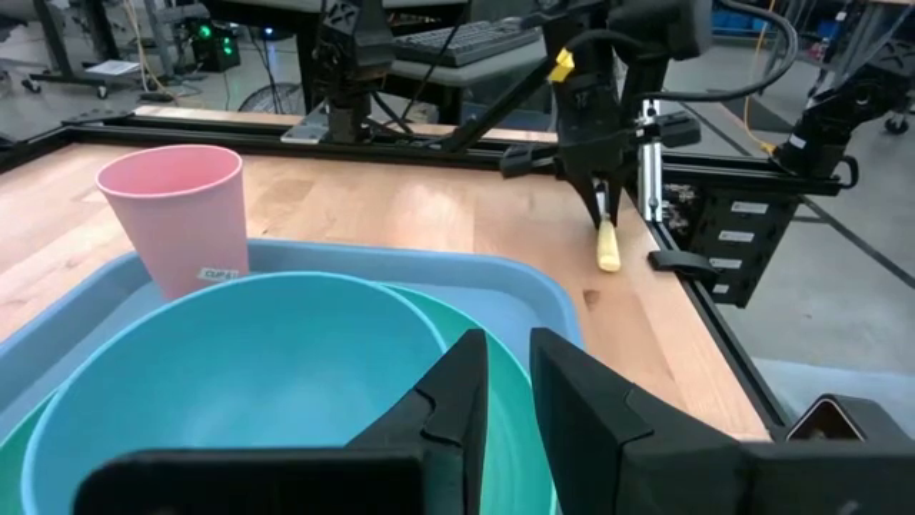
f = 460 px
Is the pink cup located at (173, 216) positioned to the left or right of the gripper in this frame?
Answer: Left, I think.
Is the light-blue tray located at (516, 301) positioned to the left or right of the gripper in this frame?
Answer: Right, I think.
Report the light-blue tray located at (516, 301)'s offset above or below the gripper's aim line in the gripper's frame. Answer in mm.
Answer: Go 102 mm down.
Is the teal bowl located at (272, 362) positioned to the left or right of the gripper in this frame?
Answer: Left, I think.
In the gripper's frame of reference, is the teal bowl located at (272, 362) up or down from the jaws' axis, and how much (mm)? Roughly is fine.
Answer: Target offset 75 mm down.
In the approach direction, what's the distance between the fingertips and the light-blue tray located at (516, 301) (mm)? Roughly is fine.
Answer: Approximately 246 mm.
